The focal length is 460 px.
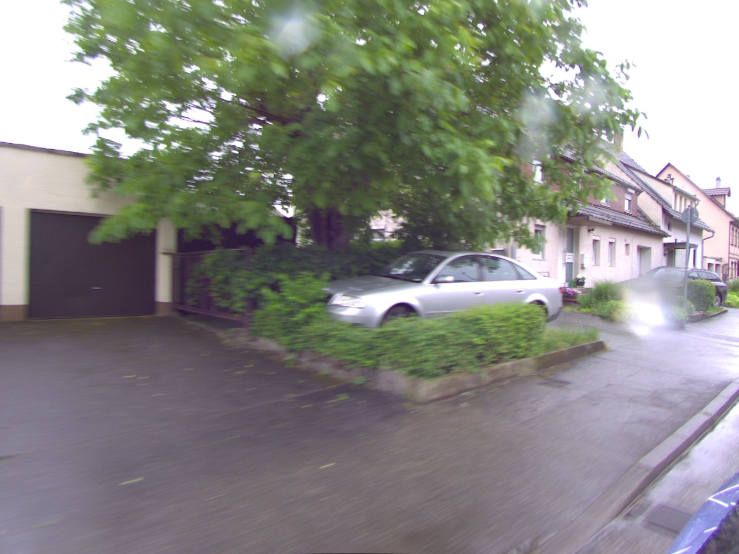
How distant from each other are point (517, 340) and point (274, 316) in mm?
3339

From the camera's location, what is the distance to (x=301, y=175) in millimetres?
5999

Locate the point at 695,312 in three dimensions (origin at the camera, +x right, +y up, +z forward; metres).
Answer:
(9.30, -0.97, 13.42)

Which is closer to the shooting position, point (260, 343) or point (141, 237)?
point (260, 343)

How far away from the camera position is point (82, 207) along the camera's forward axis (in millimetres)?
9390

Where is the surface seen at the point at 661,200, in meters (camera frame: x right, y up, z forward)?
(14.48, 3.66, 23.24)

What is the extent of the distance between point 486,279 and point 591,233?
11.3m

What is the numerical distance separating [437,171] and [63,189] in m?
7.87

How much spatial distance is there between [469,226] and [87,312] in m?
8.14

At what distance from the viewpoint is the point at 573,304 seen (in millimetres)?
13536

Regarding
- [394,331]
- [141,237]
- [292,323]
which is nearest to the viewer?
[394,331]

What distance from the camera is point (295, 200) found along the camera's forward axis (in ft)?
23.9

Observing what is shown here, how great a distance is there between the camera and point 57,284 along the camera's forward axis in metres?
9.34

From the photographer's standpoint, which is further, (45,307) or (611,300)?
(611,300)

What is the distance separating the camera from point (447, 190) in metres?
5.86

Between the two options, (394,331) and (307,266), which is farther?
(307,266)

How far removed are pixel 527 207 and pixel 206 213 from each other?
6.12 meters

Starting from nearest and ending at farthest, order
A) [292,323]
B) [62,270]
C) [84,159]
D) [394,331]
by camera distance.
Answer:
[394,331], [292,323], [84,159], [62,270]

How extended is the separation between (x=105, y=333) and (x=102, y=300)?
225cm

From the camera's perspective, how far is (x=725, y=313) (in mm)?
16197

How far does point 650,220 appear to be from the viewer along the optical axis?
22.1 meters

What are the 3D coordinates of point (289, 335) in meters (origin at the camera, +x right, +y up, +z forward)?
(-1.14, -0.80, 6.49)

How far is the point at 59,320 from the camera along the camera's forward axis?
29.8ft
